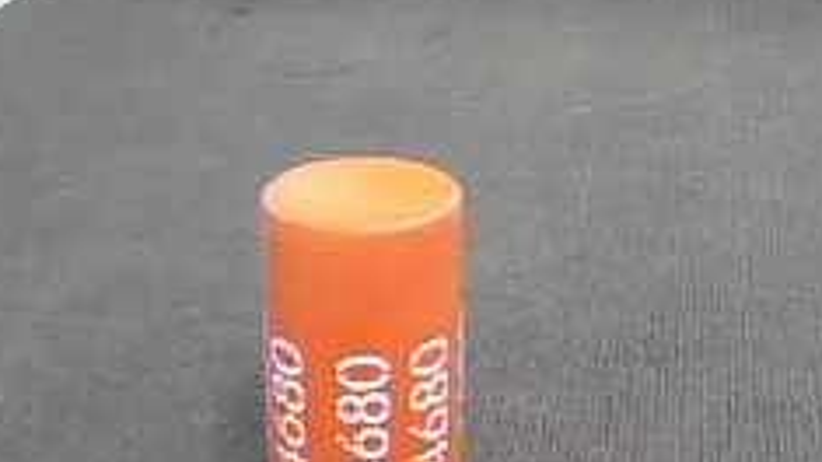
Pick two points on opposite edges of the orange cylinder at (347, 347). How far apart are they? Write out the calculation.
Actual size ~ 4.2 cm
Edges: (268, 350), (460, 345)
Apparent size = sqrt((460 - 268)**2 + (350 - 345)**2) = 192 px
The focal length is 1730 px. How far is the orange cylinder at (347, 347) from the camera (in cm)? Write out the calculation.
Distance = focal length * actual size / apparent size = 1730 * 4.2 / 192 = 37.8 cm
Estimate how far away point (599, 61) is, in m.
0.732
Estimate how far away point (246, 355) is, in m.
0.479
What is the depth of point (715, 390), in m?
0.467
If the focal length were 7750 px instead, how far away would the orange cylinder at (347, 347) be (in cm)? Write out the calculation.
Distance = focal length * actual size / apparent size = 7750 * 4.2 / 192 = 169.5 cm
